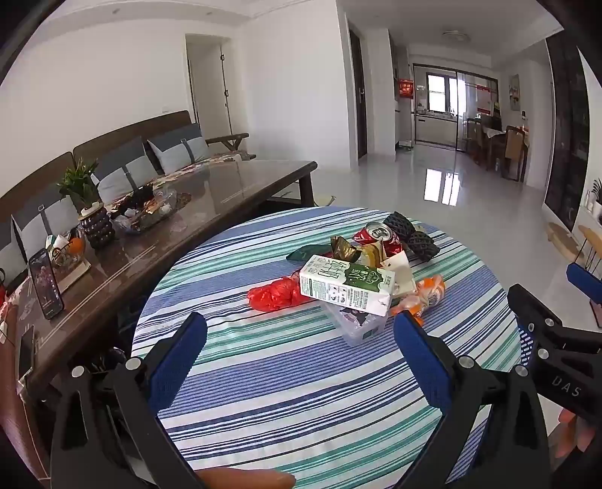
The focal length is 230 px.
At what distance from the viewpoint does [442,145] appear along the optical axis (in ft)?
14.13

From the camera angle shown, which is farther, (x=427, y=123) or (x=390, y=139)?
(x=427, y=123)

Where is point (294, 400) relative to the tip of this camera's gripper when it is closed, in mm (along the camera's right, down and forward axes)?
(-7, 129, 87)

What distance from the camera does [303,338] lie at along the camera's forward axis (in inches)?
11.56

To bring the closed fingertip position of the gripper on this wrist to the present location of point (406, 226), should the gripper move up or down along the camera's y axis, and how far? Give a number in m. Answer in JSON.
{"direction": "up", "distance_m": 0.084}

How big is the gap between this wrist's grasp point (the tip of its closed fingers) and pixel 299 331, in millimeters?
188

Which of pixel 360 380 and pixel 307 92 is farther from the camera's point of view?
pixel 307 92

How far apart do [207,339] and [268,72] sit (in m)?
3.06

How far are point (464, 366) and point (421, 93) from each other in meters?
6.05

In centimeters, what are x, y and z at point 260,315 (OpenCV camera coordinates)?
(-6.1, 9.4, 33.3)

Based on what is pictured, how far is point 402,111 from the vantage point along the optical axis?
361.2 centimetres

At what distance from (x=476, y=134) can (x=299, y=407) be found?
5.11 meters

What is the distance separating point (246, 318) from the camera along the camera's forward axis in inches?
12.97

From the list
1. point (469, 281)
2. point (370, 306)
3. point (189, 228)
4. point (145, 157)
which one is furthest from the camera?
point (145, 157)

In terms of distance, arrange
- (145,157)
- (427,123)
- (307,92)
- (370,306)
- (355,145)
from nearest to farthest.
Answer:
(370,306) < (145,157) < (307,92) < (355,145) < (427,123)

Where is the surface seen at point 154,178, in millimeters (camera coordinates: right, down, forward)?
(-1264, -639, 1630)

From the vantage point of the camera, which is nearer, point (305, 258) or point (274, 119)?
point (305, 258)

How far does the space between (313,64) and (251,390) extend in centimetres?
288.6

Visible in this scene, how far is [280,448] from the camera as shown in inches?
6.68

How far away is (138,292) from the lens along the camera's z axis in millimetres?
384

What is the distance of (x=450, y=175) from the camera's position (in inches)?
98.15

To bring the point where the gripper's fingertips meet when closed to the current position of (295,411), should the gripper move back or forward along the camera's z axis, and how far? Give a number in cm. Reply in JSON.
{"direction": "forward", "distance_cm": 7.6}

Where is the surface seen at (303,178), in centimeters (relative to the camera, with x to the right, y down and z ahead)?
(1.4, -33.5, 100.6)

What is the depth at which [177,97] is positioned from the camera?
5.856 feet

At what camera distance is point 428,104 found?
3975mm

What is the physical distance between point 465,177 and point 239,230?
126.89 inches

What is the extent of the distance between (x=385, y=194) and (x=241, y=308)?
195.5cm
